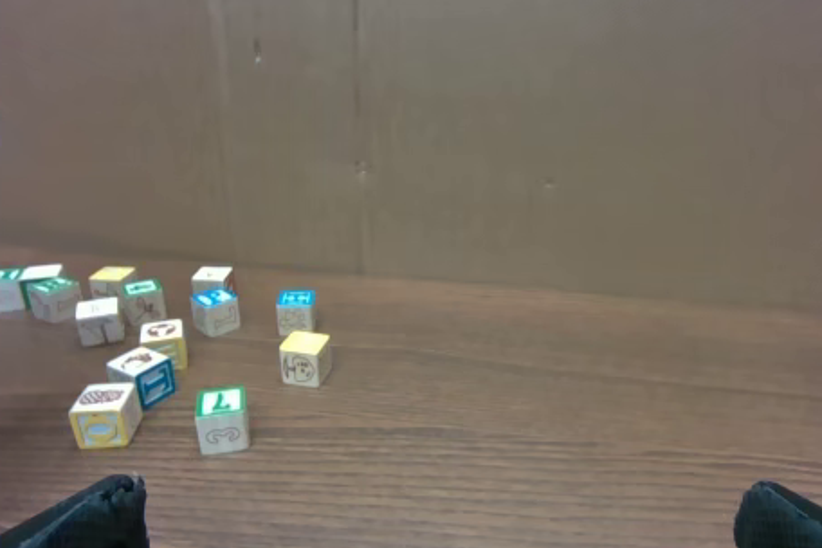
The white block at (220, 408) has a width of 3 centimeters.
The white block at (220, 408) is at a depth of 37 centimeters.
